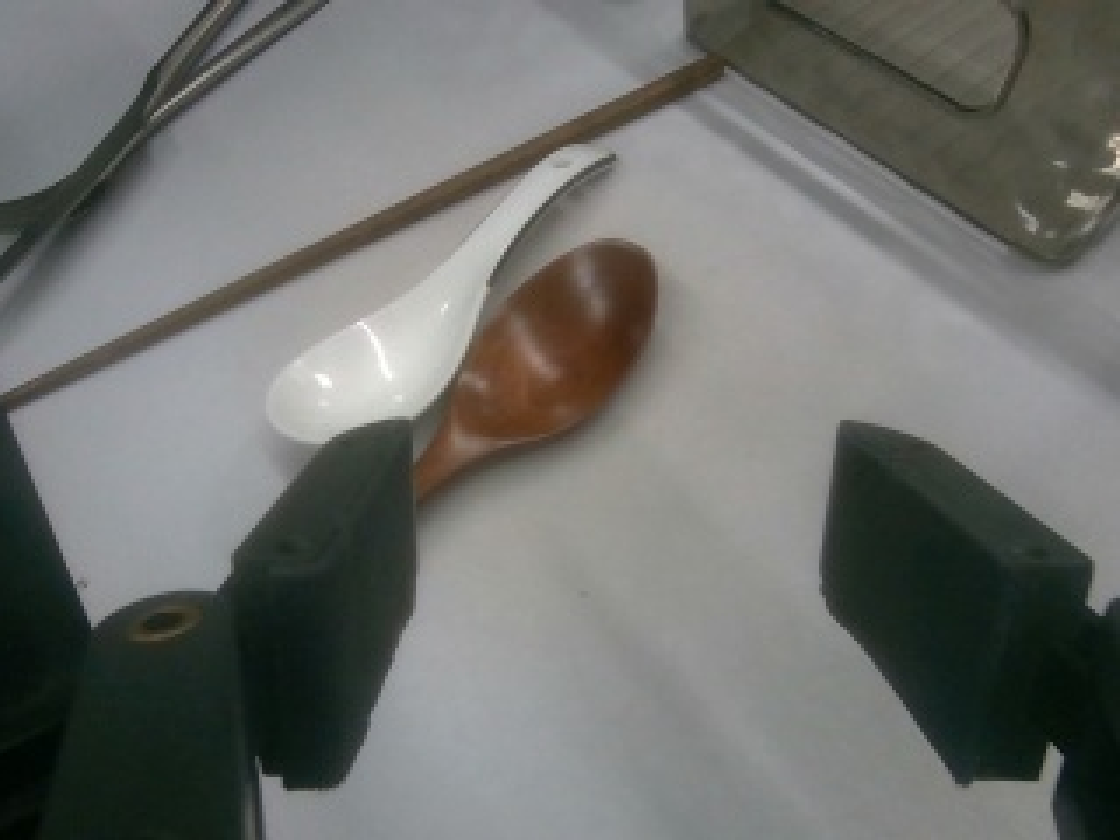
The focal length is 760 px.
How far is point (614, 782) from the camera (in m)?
0.16
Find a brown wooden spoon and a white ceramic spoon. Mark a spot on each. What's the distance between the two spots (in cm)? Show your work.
Brown wooden spoon: at (554, 351), depth ≈ 19.0 cm
White ceramic spoon: at (365, 376), depth ≈ 20.3 cm
Offset in the image plane ≈ 5.1 cm
Depth offset = 20.3 - 19.0 = 1.3 cm
Distance = √(offset in the image plane² + depth offset²) = √(5.1² + 1.3²) = 5.3 cm
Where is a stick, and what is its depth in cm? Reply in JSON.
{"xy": [698, 75], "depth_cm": 25.7}
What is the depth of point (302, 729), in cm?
6.9
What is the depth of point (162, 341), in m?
0.23
